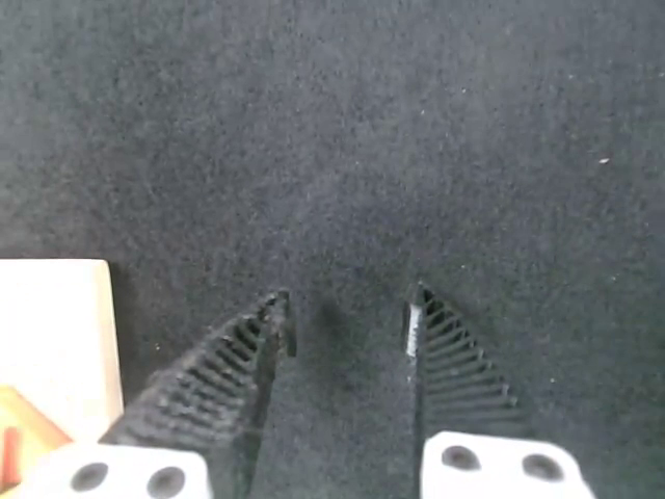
Question: Depth reading at the surface at (303,72)?
Answer: 5.1 inches

Question: How much distance separates the camera from the surface at (311,235)?
Answer: 5.3 inches

Question: The surface at (442,379) or the surface at (17,195), farther from camera?
Answer: The surface at (17,195)

